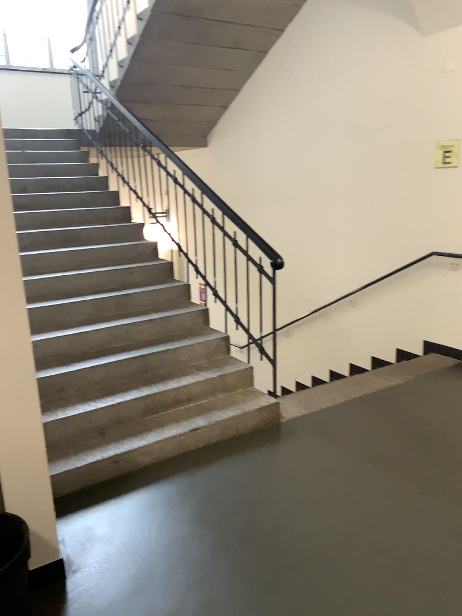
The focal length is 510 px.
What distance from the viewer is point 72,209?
477 centimetres

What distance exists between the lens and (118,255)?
14.4 ft

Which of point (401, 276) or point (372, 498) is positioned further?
point (401, 276)

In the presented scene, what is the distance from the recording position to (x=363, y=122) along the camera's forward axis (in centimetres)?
473

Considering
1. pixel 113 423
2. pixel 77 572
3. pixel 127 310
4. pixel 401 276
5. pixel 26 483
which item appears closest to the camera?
pixel 26 483

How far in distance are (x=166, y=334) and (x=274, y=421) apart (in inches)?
39.3

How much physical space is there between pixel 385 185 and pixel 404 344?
1.45 metres

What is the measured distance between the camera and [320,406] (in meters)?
3.51

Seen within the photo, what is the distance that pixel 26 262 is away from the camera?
3.99 metres

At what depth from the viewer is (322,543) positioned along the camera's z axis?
2.17m

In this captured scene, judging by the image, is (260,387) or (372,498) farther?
(260,387)

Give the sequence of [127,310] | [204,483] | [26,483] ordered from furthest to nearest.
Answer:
[127,310], [204,483], [26,483]

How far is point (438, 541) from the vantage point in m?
2.18

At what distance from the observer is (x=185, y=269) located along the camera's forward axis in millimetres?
4316

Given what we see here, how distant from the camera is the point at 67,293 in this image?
3783mm

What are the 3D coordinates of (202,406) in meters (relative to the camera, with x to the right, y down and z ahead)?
(-0.18, 0.67, 3.23)

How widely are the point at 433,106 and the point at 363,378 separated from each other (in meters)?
2.24

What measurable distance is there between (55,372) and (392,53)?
3.77 metres

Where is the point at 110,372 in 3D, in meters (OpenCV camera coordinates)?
(-0.77, 0.46, 3.28)

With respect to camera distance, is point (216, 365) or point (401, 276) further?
point (401, 276)

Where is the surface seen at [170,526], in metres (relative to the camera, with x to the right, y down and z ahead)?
(-0.27, 1.02, 2.30)

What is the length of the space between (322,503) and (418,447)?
806mm

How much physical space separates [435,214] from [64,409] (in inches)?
128
